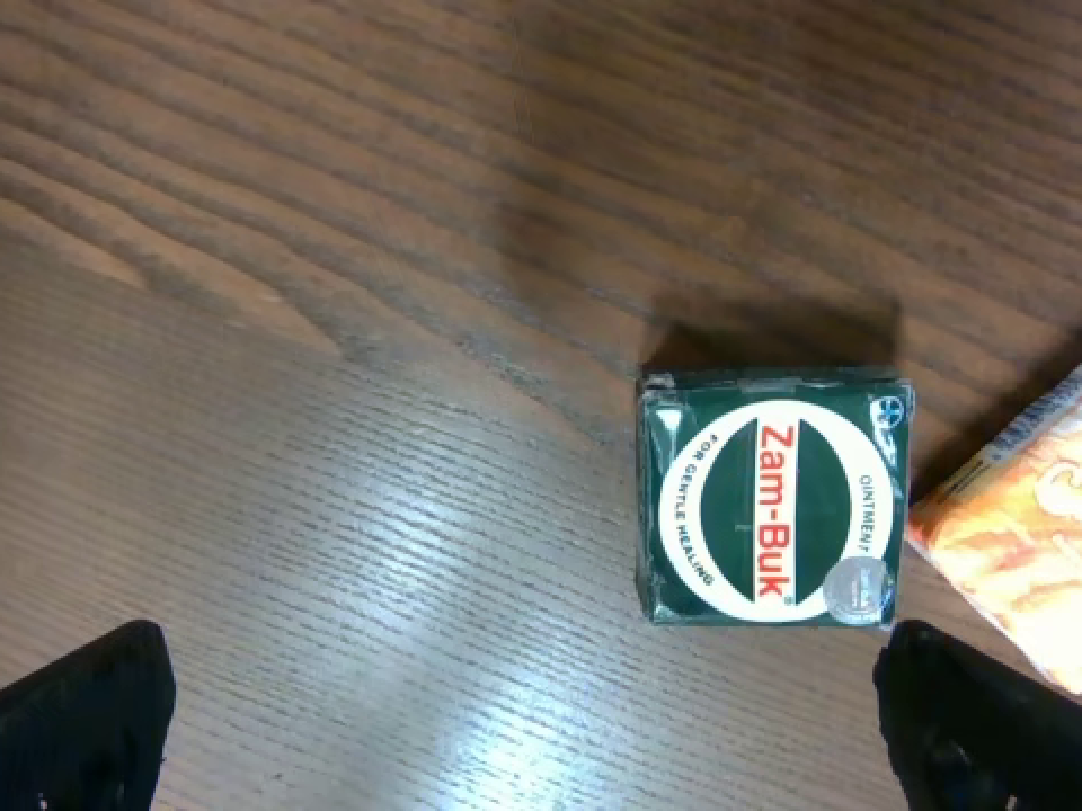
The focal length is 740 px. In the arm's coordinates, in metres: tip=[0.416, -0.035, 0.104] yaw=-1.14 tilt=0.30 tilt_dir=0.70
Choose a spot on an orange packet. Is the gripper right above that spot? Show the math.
Orange packet: at (1076, 528)
Going straight down, the gripper lands at: (547, 461)
Error right in the image ~ 0.123 m
Error up in the image ~ -0.006 m
Image right, in the arm's axes = (cos(yaw), sin(yaw)) = (cos(-1.14), sin(-1.14)) = (0.418, -0.909)
Image up, in the arm's axes = (-sin(yaw), cos(yaw)) = (0.909, 0.418)
Move = error right * image right + error up * image up = 0.123 * (0.418, -0.909) + (-0.006) * (0.909, 0.418) = (0.046, -0.114) m
Goal = tip + move = (0.416, -0.035) + (0.046, -0.114) = (0.462, -0.149) m
Distance to move = sqrt(0.046**2 + (-0.114)**2) = 0.123 m
Lined up (within 0.02 m)? 0.123 >= 0.02, so no
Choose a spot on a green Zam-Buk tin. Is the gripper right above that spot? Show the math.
Green Zam-Buk tin: at (769, 442)
Going straight down, the gripper lands at: (547, 461)
Error right in the image ~ 0.053 m
Error up in the image ~ 0.012 m
Image right, in the arm's axes = (cos(yaw), sin(yaw)) = (cos(-1.14), sin(-1.14)) = (0.418, -0.909)
Image up, in the arm's axes = (-sin(yaw), cos(yaw)) = (0.909, 0.418)
Move = error right * image right + error up * image up = 0.053 * (0.418, -0.909) + 0.012 * (0.909, 0.418) = (0.033, -0.043) m
Goal = tip + move = (0.416, -0.035) + (0.033, -0.043) = (0.449, -0.078) m
Distance to move = sqrt(0.033**2 + (-0.043)**2) = 0.054 m
Lined up (within 0.02 m)? 0.054 >= 0.02, so no
